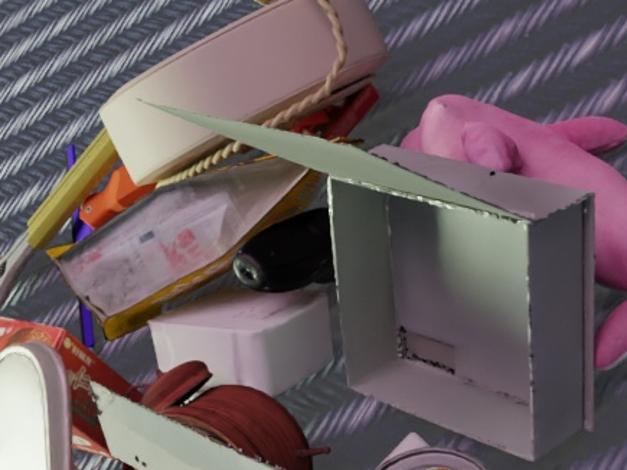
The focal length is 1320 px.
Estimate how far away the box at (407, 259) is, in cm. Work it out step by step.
Edge pixels: (236, 21), (588, 430)
Physical size ≈ 30.5 cm
Size in the image = sqrt((588 - 236)^2 + (430 - 21)^2) = 540 px
Depth = focal length * physical size / size in the image = 1320 * 30.5 / 540 = 74.6 cm
